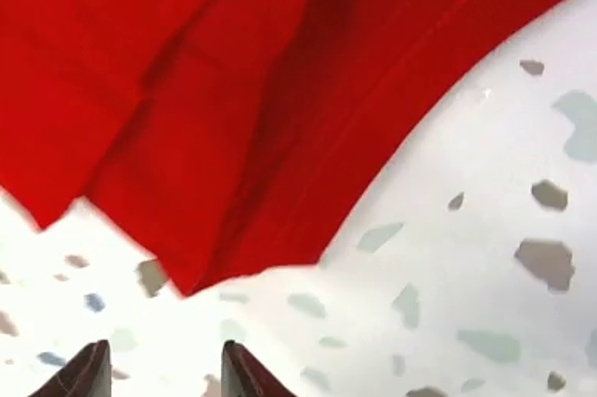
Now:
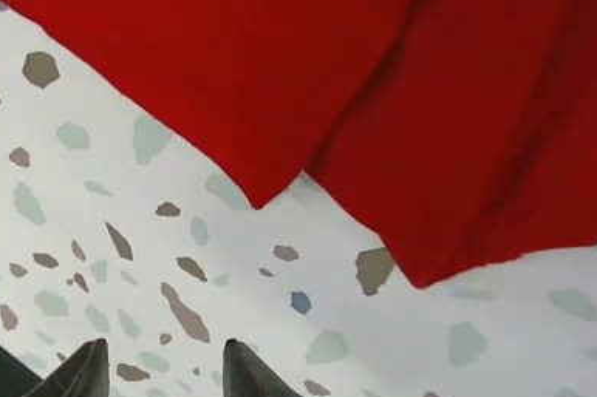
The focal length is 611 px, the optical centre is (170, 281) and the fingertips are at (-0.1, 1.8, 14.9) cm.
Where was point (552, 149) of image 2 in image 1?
[275, 191]
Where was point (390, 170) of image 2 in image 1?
[152, 200]
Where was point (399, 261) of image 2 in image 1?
[169, 273]
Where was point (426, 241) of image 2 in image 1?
[187, 258]
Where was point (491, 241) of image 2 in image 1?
[238, 259]
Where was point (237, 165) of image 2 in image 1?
[24, 192]
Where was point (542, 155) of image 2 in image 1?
[268, 195]
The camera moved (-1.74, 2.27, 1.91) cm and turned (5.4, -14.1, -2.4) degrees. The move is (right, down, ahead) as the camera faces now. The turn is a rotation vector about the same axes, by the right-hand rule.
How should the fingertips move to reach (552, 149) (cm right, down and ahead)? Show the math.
In image 1: (275, 191)
Lens distortion: small
Without the rotation = (275, 191) rotated by (-5.4, 14.1, 2.4) degrees = (441, 253)
Disparity in x = 441 − 552 = -111 px
Pixels from centre = 441 − 170 = 271 px
Depth = (focal length × move right − pixels from centre × move ahead) / disparity = (611 × (-1.74) − 271 × 1.91) / (-111) = (-1063.14 − 517.61) / (-111) = -1580.75 / (-111) = 14.2 cm
Right of the camera = (x − centre x) × depth / focal length = (552 − 170) × 14.2 / 611 = 8.9 cm
Down from the camera = (y − centre y) × depth / focal length = (149 − 281) × 14.2 / 611 = -3.1 cm
Offset = (right, down, depth) − fingertips = (8.9, -3.1, 14.2) − (-0.1, 1.8, 14.9) = (9.0, -4.9, -0.7) cm
Between the fingers? no
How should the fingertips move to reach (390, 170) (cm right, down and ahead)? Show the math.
In image 1: (152, 200)
Lens distortion: small
Without the rotation = (152, 200) rotated by (-5.4, 14.1, 2.4) degrees = (306, 260)
Disparity in y = 260 − 170 = 90 px
Pixels from centre = 260 − 281 = -21 px
Depth = (focal length × move down − pixels from centre × move ahead) / disparity = (611 × 2.27 − (-21) × 1.91) / 90 = (1386.97 − (-40.11)) / 90 = 1427.08 / 90 = 15.9 cm
Right of the camera = (x − centre x) × depth / focal length = (390 − 170) × 15.9 / 611 = 5.7 cm
Down from the camera = (y − centre y) × depth / focal length = (170 − 281) × 15.9 / 611 = -2.9 cm
Offset = (right, down, depth) − fingertips = (5.7, -2.9, 15.9) − (-0.1, 1.8, 14.9) = (5.8, -4.7, 1.0) cm
Between the fingers? no
